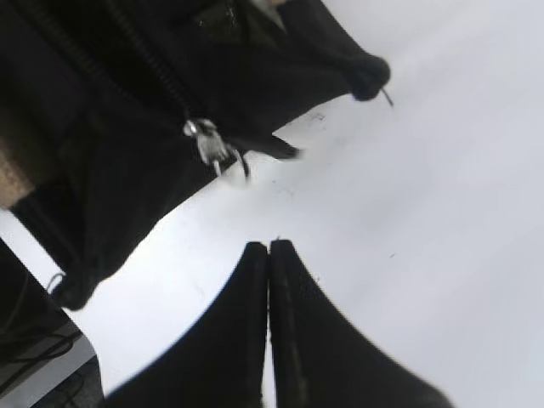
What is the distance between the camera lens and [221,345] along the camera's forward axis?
0.071 m

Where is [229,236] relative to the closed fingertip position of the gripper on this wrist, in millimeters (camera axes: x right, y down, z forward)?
(-32, 11, 191)

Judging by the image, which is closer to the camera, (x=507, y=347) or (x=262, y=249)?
(x=262, y=249)

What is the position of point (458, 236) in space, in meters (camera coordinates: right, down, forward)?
(0.136, 0.036, 0.310)

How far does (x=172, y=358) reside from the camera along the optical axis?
2.63 inches

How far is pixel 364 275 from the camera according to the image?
316mm

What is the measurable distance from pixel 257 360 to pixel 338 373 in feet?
0.042

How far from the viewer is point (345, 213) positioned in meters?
0.308

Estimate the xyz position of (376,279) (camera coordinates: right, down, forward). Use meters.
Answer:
(0.077, 0.069, 0.316)

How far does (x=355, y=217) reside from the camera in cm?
30.8

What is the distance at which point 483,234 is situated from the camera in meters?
0.309

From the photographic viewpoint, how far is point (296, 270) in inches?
3.89

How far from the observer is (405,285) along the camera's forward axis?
1.039ft

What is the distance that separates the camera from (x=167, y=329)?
12.79 inches

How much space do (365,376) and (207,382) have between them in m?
0.023

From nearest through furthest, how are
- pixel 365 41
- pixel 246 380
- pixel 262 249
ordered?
1. pixel 246 380
2. pixel 262 249
3. pixel 365 41

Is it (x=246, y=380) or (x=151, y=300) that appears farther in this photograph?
(x=151, y=300)

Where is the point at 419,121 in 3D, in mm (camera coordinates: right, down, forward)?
(103, -48, 296)

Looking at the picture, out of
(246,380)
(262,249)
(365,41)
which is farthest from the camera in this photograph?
(365,41)

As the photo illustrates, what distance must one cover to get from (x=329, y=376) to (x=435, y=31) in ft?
0.922

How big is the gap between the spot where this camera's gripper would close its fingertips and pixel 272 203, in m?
0.187

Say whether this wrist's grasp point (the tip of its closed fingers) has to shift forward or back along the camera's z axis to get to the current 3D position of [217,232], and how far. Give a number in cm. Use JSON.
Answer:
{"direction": "forward", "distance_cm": 19.1}

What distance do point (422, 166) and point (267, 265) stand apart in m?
0.231

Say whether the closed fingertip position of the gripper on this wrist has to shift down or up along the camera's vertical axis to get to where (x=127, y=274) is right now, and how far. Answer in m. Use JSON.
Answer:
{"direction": "down", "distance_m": 0.040}

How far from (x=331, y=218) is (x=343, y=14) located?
14.3cm

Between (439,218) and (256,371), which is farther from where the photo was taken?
(439,218)

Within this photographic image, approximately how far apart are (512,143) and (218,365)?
11.77 inches
